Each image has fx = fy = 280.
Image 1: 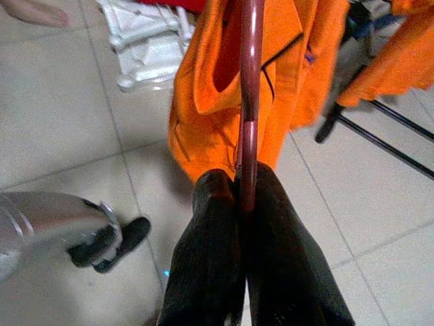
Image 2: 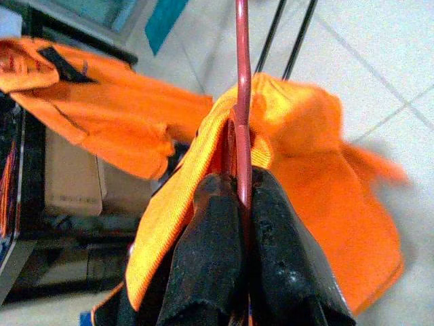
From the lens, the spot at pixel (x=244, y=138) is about 8.7 centimetres away.
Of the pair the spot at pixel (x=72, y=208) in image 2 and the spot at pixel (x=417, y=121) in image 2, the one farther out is the spot at pixel (x=72, y=208) in image 2.
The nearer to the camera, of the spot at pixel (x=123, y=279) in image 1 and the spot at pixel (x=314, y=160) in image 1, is the spot at pixel (x=123, y=279) in image 1.
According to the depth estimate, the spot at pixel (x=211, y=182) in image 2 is 8.0 centimetres from the camera.
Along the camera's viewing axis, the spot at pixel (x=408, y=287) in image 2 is 64.2 centimetres out.
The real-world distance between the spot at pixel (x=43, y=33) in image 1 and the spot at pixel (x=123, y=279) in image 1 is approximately 92.0 centimetres.
